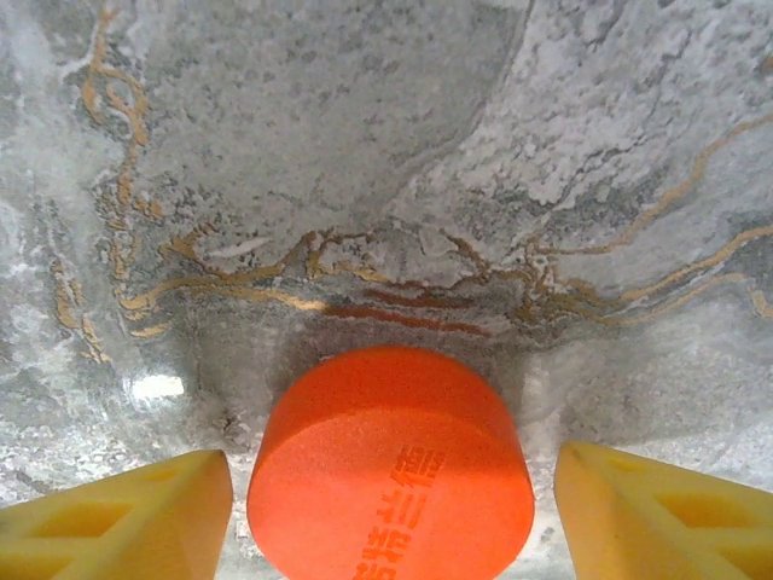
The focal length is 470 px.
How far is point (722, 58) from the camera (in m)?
0.067
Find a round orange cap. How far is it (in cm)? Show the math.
Location: (390, 465)
Edges: (256, 462), (524, 462)
Apparent span = 524 - 256 = 268 px
True span ≈ 4.4 cm
Distance = focal length * true span / apparent span = 470 * 4.4 / 268 = 7.7 cm
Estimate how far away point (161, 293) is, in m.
0.084
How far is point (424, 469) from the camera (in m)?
0.077
